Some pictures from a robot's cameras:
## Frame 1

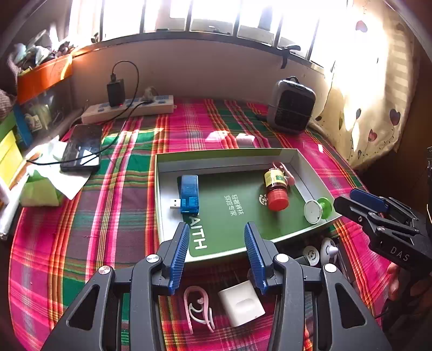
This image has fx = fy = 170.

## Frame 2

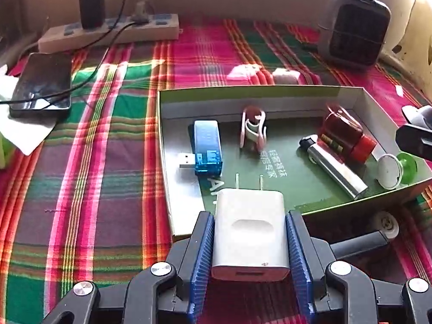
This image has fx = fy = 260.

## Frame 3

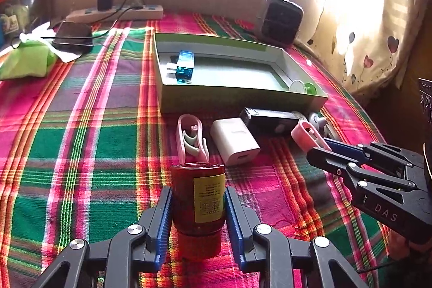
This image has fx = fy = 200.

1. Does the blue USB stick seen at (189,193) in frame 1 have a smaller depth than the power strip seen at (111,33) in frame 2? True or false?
true
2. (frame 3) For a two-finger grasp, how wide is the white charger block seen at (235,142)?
approx. 1.3 in
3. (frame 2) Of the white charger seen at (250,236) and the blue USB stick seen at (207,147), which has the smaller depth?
the white charger
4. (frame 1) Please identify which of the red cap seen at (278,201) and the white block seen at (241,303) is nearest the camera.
the white block
